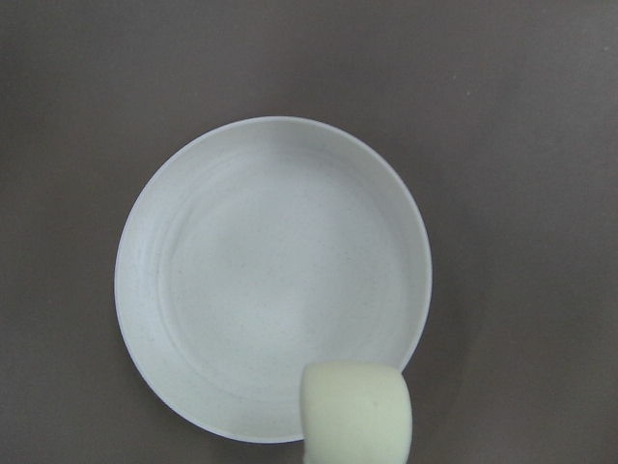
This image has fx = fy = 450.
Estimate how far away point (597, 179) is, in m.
0.27
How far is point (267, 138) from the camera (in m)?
0.29
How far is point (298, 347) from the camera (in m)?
0.28
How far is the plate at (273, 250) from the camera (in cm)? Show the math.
Physical span ~ 20.0 cm
Opposite edges: (136, 365), (403, 182)
Span in pixels = sqrt((403 - 136)**2 + (365 - 182)**2) = 324 px
Distance = focal length * physical span / span in pixels = 450 * 20.0 / 324 = 27.8 cm
